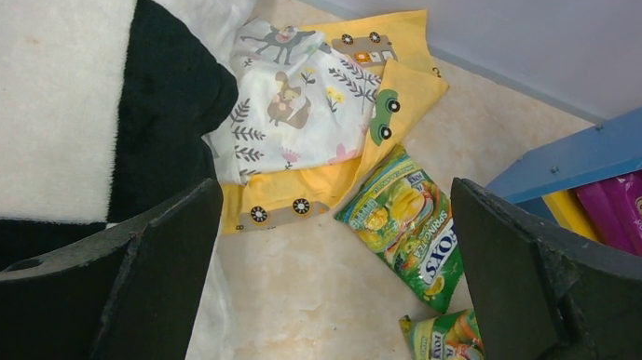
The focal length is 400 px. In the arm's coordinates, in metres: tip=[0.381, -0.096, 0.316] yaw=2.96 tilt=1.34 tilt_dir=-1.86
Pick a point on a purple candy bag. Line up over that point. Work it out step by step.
Purple candy bag: at (626, 206)
Spot straight below the gripper: (206, 276)
Error right in the picture ~ 0.354 m
Error up in the picture ~ 0.060 m
Picture right, in the arm's axes = (cos(yaw), sin(yaw)) = (cos(2.96), sin(2.96)) = (-0.984, 0.181)
Picture up, in the arm's axes = (-sin(yaw), cos(yaw)) = (-0.181, -0.984)
Move = error right * picture right + error up * picture up = 0.354 * (-0.984, 0.181) + 0.060 * (-0.181, -0.984) = (-0.359, 0.005) m
Target = tip + move = (0.381, -0.096) + (-0.359, 0.005) = (0.022, -0.091) m
Distance to move = sqrt((-0.359)**2 + 0.005**2) = 0.359 m
Lined up before moving (within 0.02 m)? 0.359 >= 0.02, so no
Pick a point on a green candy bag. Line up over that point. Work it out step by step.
Green candy bag: at (399, 215)
Spot straight below the gripper: (206, 276)
Error right in the picture ~ 0.207 m
Error up in the picture ~ 0.077 m
Picture right, in the arm's axes = (cos(yaw), sin(yaw)) = (cos(2.96), sin(2.96)) = (-0.984, 0.181)
Picture up, in the arm's axes = (-sin(yaw), cos(yaw)) = (-0.181, -0.984)
Move = error right * picture right + error up * picture up = 0.207 * (-0.984, 0.181) + 0.077 * (-0.181, -0.984) = (-0.218, -0.038) m
Target = tip + move = (0.381, -0.096) + (-0.218, -0.038) = (0.163, -0.134) m
Distance to move = sqrt((-0.218)**2 + (-0.038)**2) = 0.221 m
Lined up before moving (within 0.02 m)? 0.221 >= 0.02, so no
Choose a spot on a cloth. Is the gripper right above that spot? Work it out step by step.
Cloth: at (294, 126)
Spot straight below the gripper: (206, 276)
Error right in the picture ~ 0.071 m
Error up in the picture ~ 0.163 m
Picture right, in the arm's axes = (cos(yaw), sin(yaw)) = (cos(2.96), sin(2.96)) = (-0.984, 0.181)
Picture up, in the arm's axes = (-sin(yaw), cos(yaw)) = (-0.181, -0.984)
Move = error right * picture right + error up * picture up = 0.071 * (-0.984, 0.181) + 0.163 * (-0.181, -0.984) = (-0.099, -0.148) m
Target = tip + move = (0.381, -0.096) + (-0.099, -0.148) = (0.282, -0.244) m
Distance to move = sqrt((-0.099)**2 + (-0.148)**2) = 0.178 m
Lined up (within 0.02 m)? 0.178 >= 0.02, so no
